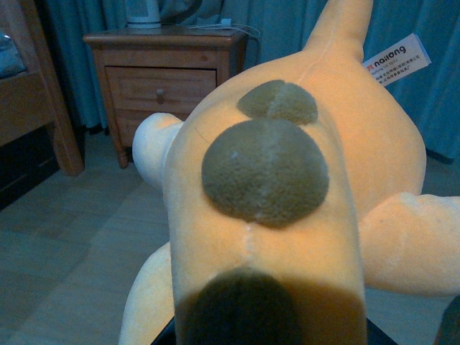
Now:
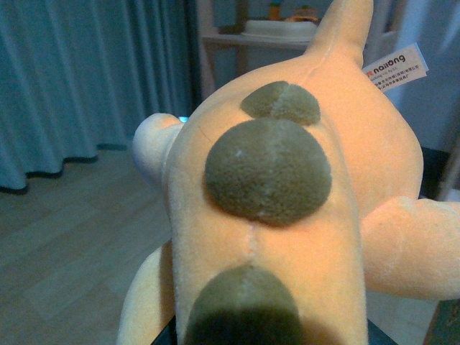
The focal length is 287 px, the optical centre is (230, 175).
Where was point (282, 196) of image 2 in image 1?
moved
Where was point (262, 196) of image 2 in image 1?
moved
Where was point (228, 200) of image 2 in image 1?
moved
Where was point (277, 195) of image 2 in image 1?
moved
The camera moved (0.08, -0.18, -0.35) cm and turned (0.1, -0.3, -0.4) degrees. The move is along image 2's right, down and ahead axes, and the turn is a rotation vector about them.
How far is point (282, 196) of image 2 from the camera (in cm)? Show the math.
In image 1: it moved, so can't triangulate
Depth ~ 6.1 cm
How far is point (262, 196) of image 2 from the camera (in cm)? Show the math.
In image 1: it moved, so can't triangulate
Depth ~ 6.1 cm
